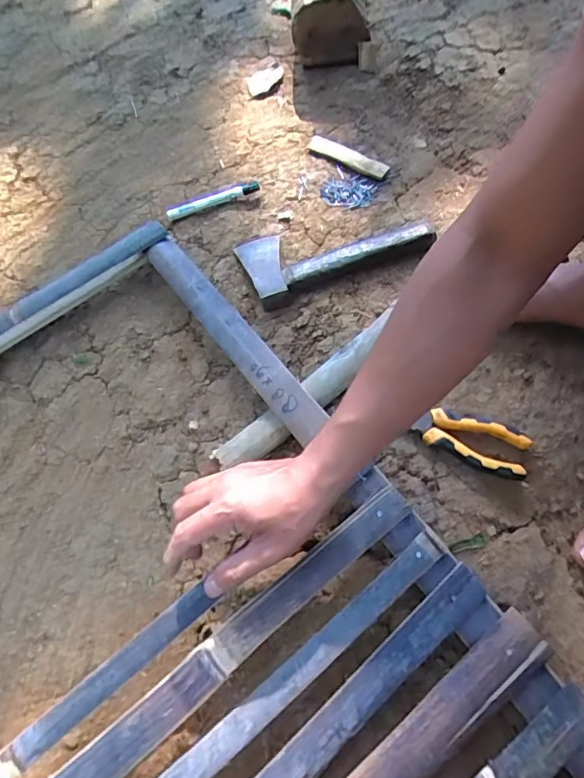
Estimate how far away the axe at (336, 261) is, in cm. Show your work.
Edge pixels: (253, 286), (429, 224)
Actual span ≈ 25.8 cm
Span in the image = sqrt((429 - 253)^2 + (286 - 224)^2) = 187 px
Focal length ≈ 520 px
Distance = focal length * actual span / span in the image = 520 * 25.8 / 187 = 71.7 cm
